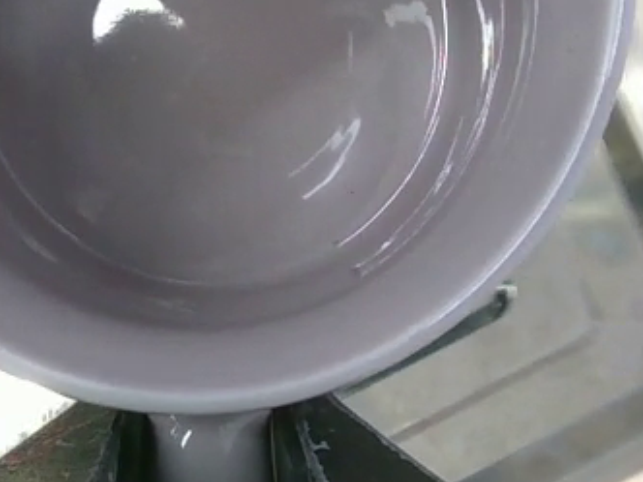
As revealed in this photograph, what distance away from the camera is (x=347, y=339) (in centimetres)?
9.2

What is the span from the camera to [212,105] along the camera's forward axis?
5.11 inches

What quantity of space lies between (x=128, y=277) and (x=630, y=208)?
0.197m

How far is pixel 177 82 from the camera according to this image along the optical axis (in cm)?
12.9

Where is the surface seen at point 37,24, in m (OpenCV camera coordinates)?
(-0.043, -0.033, 0.123)

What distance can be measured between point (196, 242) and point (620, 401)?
0.646 ft

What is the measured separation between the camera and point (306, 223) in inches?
5.01

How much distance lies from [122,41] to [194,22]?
11 millimetres

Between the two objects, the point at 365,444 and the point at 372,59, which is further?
the point at 372,59

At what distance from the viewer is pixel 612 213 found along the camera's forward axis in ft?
0.895

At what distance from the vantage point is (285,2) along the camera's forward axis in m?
0.128

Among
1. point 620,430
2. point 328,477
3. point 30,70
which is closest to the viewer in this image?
point 328,477

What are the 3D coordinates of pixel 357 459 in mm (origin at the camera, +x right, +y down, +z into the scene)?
(4, 24, 92)

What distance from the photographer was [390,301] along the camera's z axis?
9.4cm

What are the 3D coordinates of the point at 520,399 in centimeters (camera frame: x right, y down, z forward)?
(6.3, 5.1, 27.7)

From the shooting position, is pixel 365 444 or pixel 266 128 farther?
pixel 266 128

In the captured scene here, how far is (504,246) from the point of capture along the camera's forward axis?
0.090 m

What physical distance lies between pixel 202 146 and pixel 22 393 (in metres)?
0.162

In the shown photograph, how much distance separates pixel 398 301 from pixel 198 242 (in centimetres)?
4.4

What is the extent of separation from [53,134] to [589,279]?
0.198 metres

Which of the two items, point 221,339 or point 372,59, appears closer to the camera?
point 221,339

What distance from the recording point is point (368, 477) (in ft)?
0.286

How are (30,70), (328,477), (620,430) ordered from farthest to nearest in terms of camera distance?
(620,430) > (30,70) > (328,477)
